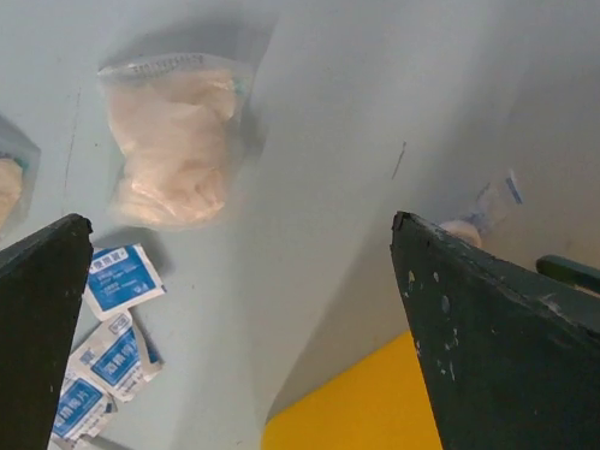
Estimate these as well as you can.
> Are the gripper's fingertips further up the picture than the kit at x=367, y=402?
yes
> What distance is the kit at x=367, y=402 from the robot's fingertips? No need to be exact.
about 204 millimeters
